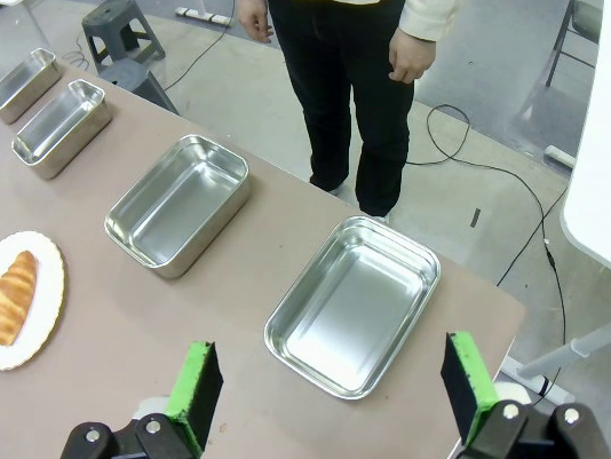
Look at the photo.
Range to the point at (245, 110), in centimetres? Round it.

194 cm

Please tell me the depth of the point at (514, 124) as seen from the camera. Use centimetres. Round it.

173 cm

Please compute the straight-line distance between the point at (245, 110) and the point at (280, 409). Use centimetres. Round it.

172 cm

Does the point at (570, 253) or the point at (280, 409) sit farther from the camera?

the point at (570, 253)

